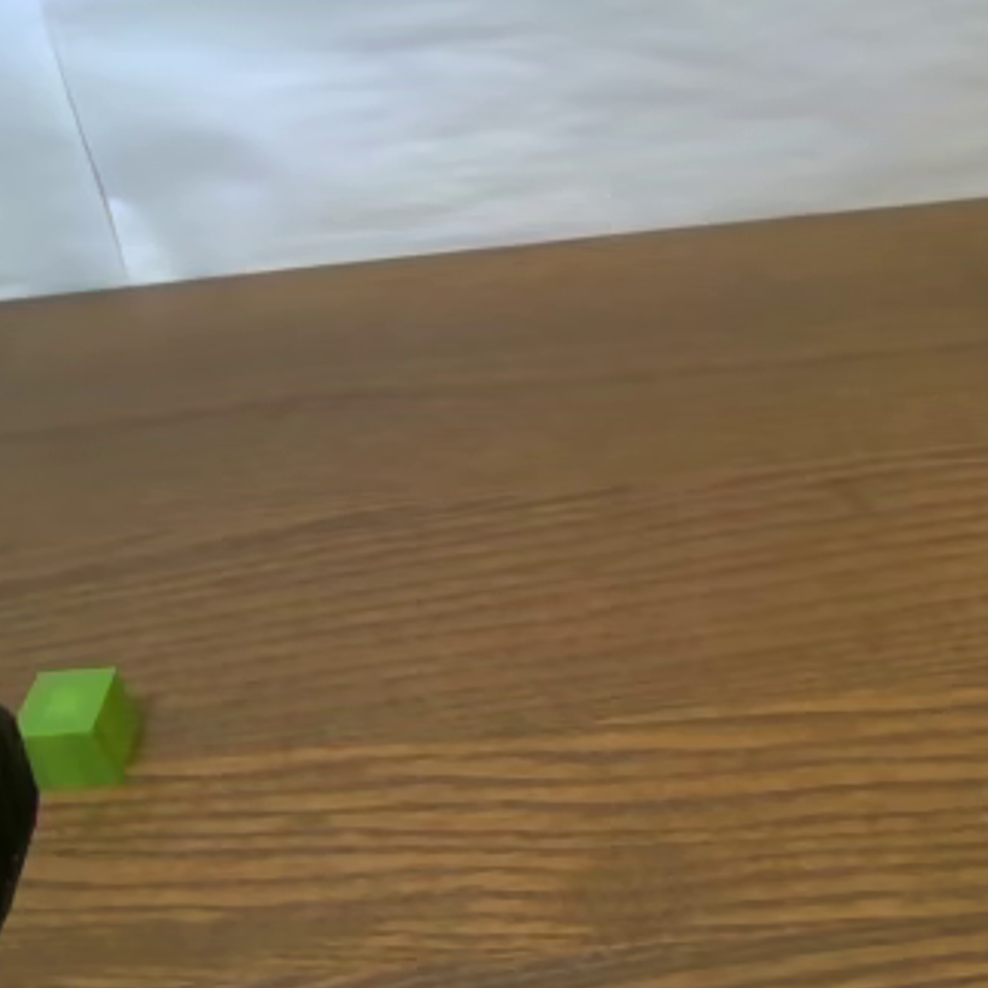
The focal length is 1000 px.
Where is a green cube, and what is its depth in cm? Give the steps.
Location: (77, 712)
Endpoints: (74, 670), (84, 785)
Size in the image = sqrt((84 - 74)**2 + (785 - 670)**2) = 115 px
True size ~ 3.5 cm
Distance from the camera = focal length * true size / size in the image = 1000 * 3.5 / 115 = 30.4 cm
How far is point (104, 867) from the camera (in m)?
0.285
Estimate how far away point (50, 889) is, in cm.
28.1
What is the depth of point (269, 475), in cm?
43.9
